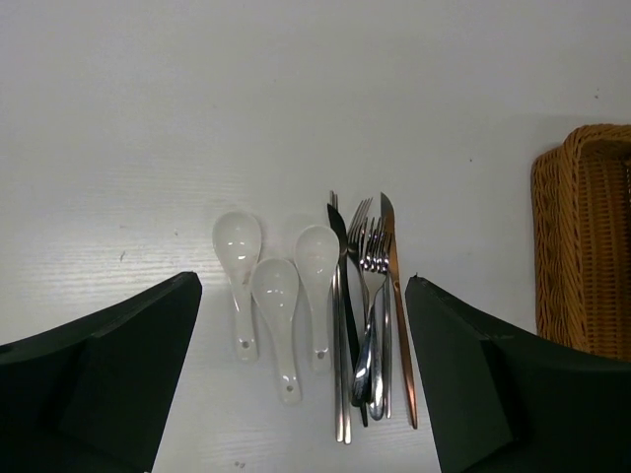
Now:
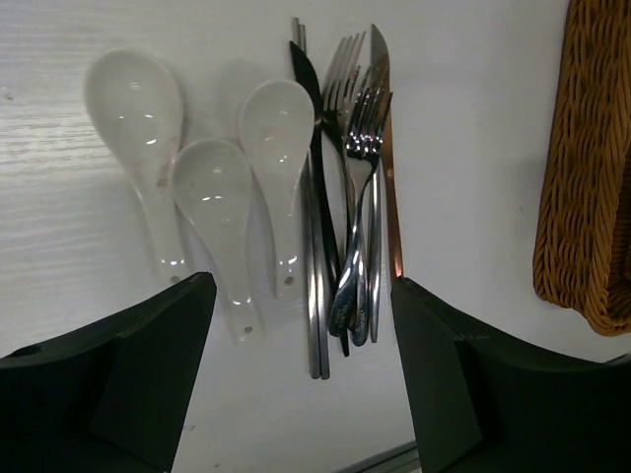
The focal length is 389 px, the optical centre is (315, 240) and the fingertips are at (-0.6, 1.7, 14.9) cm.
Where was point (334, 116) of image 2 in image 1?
[355, 248]
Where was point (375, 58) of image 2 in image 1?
[383, 212]
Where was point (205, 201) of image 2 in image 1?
[268, 293]
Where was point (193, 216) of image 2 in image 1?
[261, 303]
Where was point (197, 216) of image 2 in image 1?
[262, 301]
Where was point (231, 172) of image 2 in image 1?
[286, 277]
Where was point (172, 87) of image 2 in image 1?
[257, 228]
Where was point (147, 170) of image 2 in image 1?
[238, 274]
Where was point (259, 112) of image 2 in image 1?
[305, 243]
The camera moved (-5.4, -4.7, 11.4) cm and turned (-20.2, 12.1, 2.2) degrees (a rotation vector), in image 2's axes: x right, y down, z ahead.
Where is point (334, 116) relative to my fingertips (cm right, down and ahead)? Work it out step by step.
Match in image 1: (355, 248)
Lens distortion: small
With the camera's turn undone = (355, 248) rotated by (20.2, -12.1, -2.2) degrees = (269, 105)
Disparity in x = 269 - 334 = -65 px
Pixels from centre = 269 - 315 = -46 px
Depth = (focal length * move right - pixels from centre * move ahead) / disparity = (389 * (-5.4) - (-46) * 11.4) / (-65) = (-2100.6 - (-524.4)) / (-65) = -1576.2 / (-65) = 24.2 cm
Right of the camera = (x - centre x) * depth / focal length = (334 - 315) * 24.2 / 389 = 1.2 cm
Down from the camera = (y - centre y) * depth / focal length = (116 - 240) * 24.2 / 389 = -7.7 cm
From the fingertips = (right, down, depth) - fingertips = (1.2, -7.7, 24.2) - (-0.6, 1.7, 14.9) = (1.8, -9.4, 9.3) cm
Is that point where the fingertips would close? no
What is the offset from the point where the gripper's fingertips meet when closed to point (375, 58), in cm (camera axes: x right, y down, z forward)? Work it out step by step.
Match in image 1: (383, 212)
Lens distortion: small
With the camera's turn undone = (383, 212) rotated by (20.2, -12.1, -2.2) degrees = (298, 64)
Disparity in x = 298 - 375 = -77 px
Pixels from centre = 298 - 315 = -17 px
Depth = (focal length * move right - pixels from centre * move ahead) / disparity = (389 * (-5.4) - (-17) * 11.4) / (-77) = (-2100.6 - (-193.8)) / (-77) = -1906.8 / (-77) = 24.8 cm
Right of the camera = (x - centre x) * depth / focal length = (375 - 315) * 24.8 / 389 = 3.8 cm
Down from the camera = (y - centre y) * depth / focal length = (58 - 240) * 24.8 / 389 = -11.6 cm
From the fingertips = (right, down, depth) - fingertips = (3.8, -11.6, 24.8) - (-0.6, 1.7, 14.9) = (4.4, -13.3, 9.9) cm
Is that point where the fingertips would close? no
